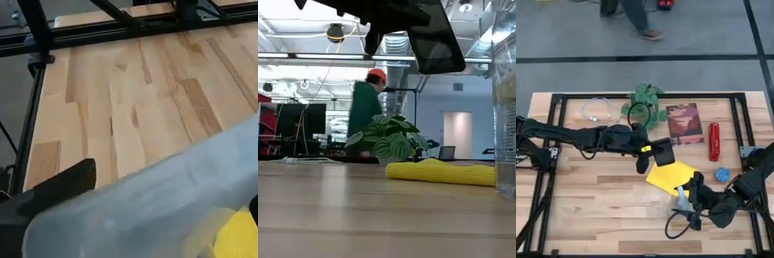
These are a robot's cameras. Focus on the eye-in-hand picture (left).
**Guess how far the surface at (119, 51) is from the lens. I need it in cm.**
56.3 cm

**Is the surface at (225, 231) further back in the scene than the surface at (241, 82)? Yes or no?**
No

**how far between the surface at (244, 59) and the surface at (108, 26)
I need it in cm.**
34.9 cm

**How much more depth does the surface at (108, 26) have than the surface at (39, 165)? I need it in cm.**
23.4 cm

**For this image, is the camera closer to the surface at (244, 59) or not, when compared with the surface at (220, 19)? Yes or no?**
Yes

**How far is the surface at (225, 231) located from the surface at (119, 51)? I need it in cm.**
44.8 cm

